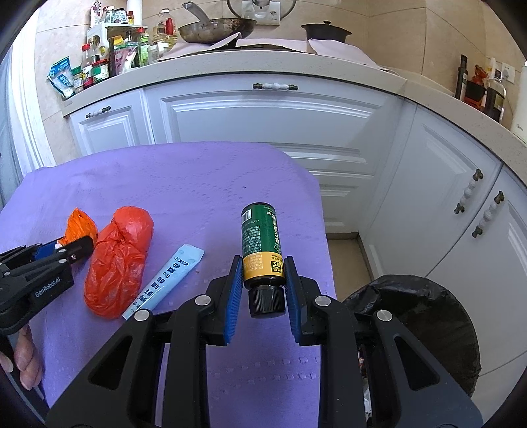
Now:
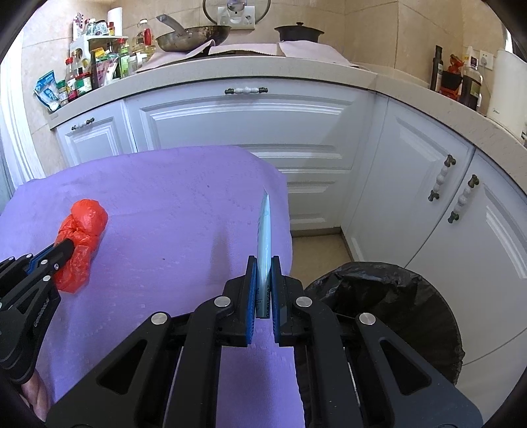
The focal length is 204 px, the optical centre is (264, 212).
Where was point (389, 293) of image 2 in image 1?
[419, 304]
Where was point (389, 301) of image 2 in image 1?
[418, 311]
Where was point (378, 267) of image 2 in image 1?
[411, 280]
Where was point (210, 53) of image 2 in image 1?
[237, 46]
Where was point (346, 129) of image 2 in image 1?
[372, 133]
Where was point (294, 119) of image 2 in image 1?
[322, 119]
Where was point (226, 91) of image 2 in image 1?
[254, 86]
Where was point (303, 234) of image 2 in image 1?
hidden
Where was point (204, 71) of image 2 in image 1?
[231, 63]
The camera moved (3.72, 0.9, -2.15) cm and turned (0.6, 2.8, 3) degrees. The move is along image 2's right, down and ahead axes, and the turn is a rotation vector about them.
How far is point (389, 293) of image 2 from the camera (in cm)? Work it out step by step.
Same point in image 1: (419, 304)
Lens distortion: too large to triangulate
Estimated depth ≈ 23.8 cm
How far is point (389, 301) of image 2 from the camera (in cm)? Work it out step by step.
Same point in image 1: (418, 311)
Lens distortion: too large to triangulate
Estimated depth ≈ 24.1 cm
